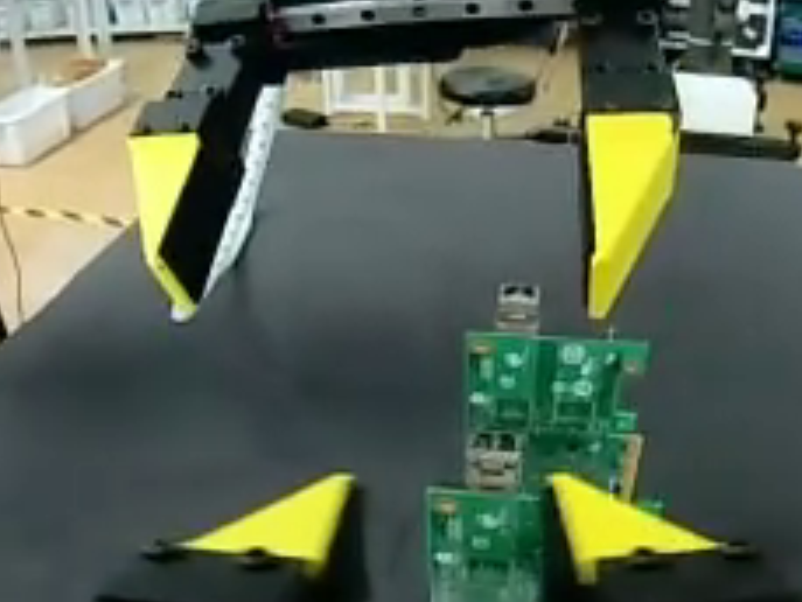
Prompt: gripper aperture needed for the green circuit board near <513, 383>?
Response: About 5.6cm

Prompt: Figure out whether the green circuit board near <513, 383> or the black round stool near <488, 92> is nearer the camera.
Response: The green circuit board

